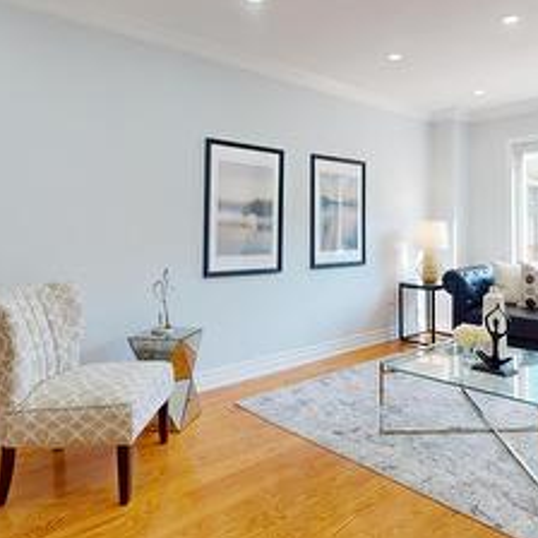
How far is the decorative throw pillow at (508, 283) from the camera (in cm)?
459.0
